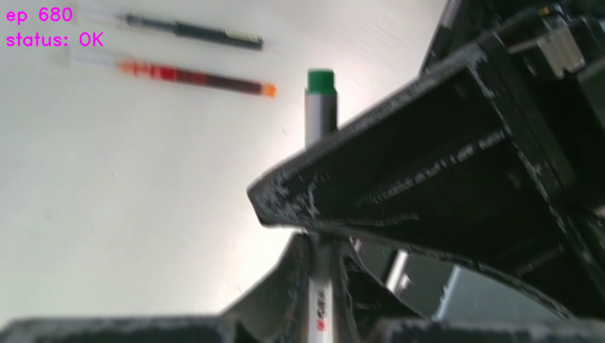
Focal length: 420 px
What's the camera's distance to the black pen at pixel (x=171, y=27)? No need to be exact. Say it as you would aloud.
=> Three hundred eleven millimetres
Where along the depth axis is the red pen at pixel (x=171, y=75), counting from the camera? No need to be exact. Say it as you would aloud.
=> Three hundred twelve millimetres
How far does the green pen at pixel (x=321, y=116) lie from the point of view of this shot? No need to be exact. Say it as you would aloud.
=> One hundred thirty-one millimetres
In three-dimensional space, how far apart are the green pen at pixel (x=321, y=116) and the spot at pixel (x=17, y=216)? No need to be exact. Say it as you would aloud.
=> Two hundred fifty-three millimetres
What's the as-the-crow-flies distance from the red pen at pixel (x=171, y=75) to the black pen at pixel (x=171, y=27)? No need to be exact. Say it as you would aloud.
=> Thirty-five millimetres
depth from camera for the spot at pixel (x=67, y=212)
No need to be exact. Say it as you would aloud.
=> Two hundred ninety-six millimetres
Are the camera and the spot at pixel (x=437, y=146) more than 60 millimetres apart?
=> Yes
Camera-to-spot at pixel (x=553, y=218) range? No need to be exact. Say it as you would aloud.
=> One hundred nine millimetres
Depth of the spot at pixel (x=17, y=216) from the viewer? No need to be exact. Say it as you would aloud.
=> Two hundred eighty-five millimetres
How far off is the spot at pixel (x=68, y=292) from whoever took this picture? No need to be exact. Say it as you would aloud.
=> Two hundred ninety-eight millimetres
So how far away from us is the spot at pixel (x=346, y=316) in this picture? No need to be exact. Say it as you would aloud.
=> Seventy-four millimetres
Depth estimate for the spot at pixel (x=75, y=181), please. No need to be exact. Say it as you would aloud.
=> Two hundred ninety-seven millimetres
